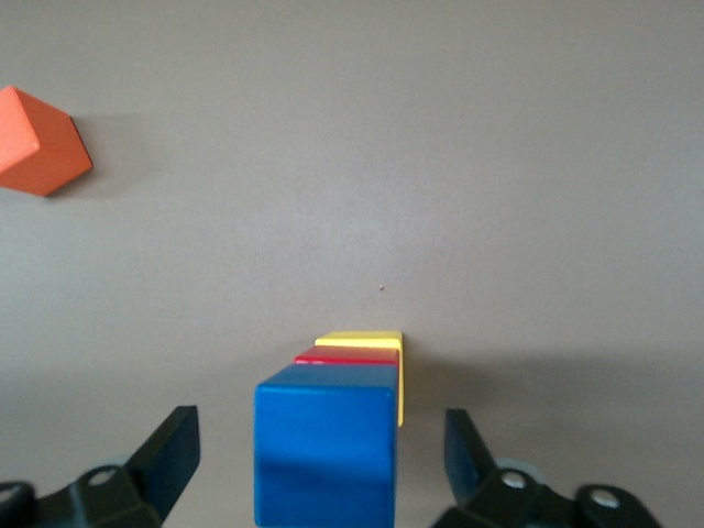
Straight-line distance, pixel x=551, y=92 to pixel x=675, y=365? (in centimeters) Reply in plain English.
The real-world distance between pixel x=551, y=92 and pixel x=675, y=365 is approximately 19.3cm.

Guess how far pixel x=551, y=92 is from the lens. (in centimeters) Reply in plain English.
The camera is separated from pixel x=551, y=92 by 28.3cm.

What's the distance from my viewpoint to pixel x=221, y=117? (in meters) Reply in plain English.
The distance between the lens and pixel x=221, y=117 is 0.310m.

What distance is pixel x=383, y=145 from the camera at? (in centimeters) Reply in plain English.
Along the camera's viewing axis, pixel x=383, y=145 is 29.5cm out.

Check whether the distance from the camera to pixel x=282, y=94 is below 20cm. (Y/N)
N

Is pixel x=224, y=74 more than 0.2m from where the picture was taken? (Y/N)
Y

